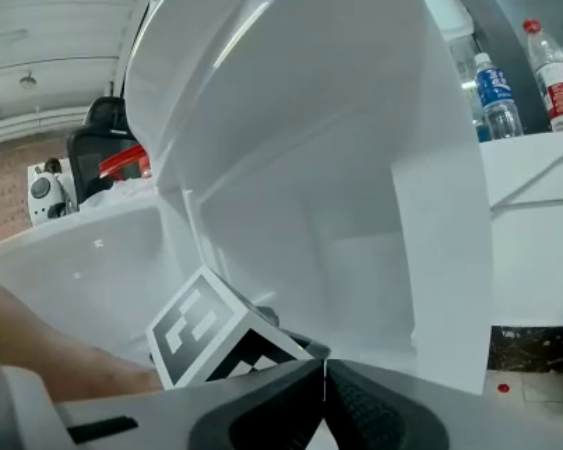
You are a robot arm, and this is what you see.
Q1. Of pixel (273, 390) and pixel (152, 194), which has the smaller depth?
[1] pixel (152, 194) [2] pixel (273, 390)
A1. 2

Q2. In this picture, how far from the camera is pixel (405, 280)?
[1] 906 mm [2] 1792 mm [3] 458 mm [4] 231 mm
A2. 4

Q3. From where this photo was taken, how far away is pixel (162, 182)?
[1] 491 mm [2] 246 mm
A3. 2

